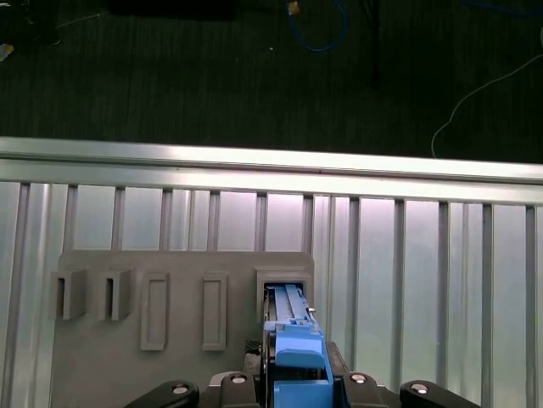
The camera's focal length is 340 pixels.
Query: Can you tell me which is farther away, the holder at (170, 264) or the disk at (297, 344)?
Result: holder
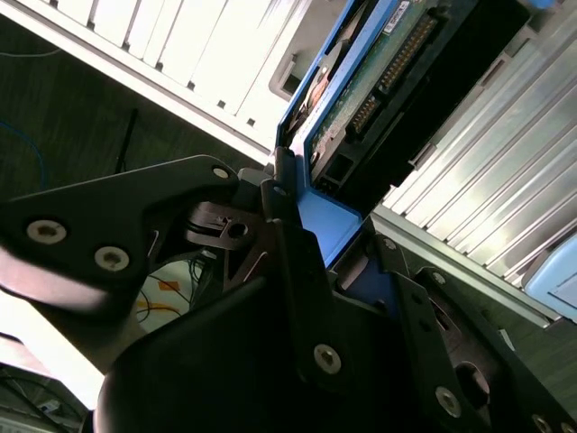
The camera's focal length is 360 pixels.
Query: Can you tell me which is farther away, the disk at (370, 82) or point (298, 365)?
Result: disk at (370, 82)
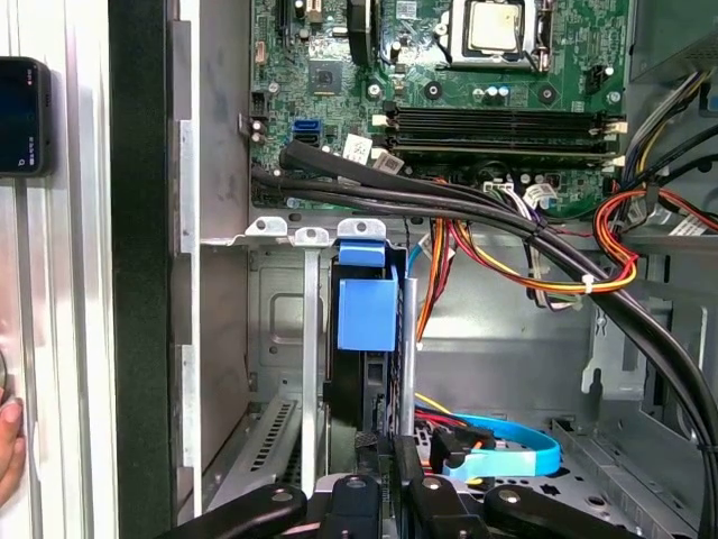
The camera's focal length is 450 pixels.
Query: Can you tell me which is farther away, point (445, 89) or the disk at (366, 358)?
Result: point (445, 89)
